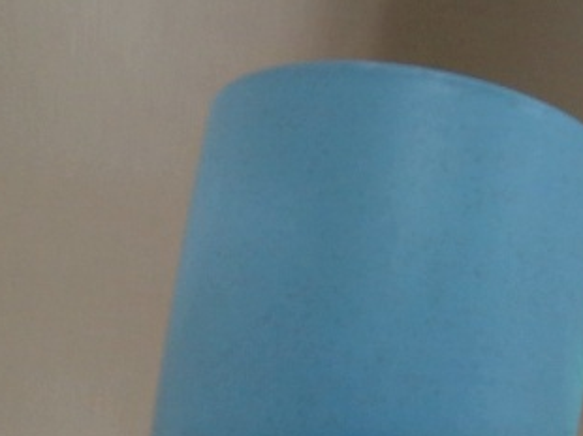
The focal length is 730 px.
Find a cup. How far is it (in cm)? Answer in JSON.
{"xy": [380, 388], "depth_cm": 10.0}
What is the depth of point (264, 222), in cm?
10.6
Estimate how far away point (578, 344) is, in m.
0.118
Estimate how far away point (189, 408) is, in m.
0.108
